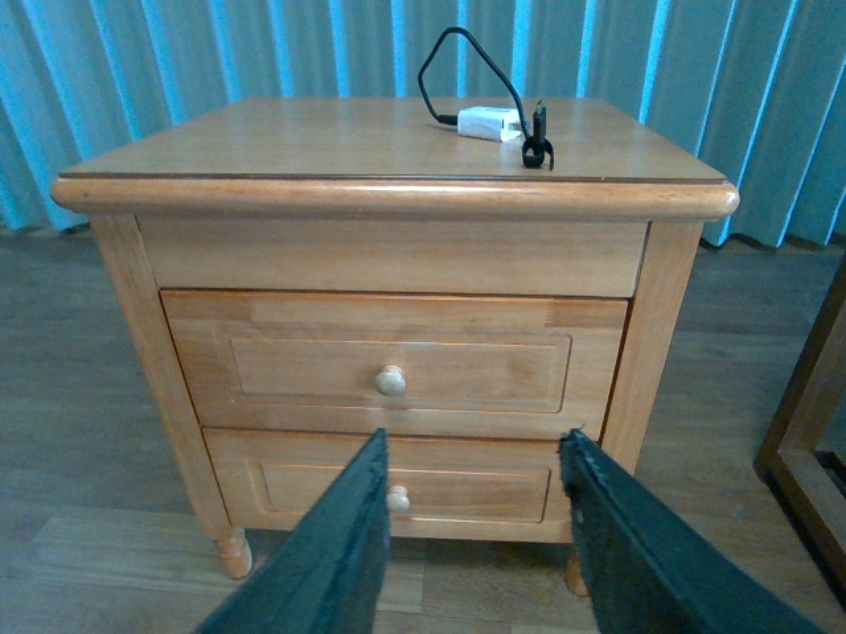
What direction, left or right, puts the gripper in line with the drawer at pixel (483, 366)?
Right
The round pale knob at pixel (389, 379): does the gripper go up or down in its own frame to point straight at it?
Down
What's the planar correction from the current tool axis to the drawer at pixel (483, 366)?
Right: 1.7 in, down: 7.4 in
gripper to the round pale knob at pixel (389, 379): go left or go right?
Left
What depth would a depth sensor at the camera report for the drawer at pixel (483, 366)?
Approx. 17.8 in
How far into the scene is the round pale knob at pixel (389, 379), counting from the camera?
Approx. 17.5 in
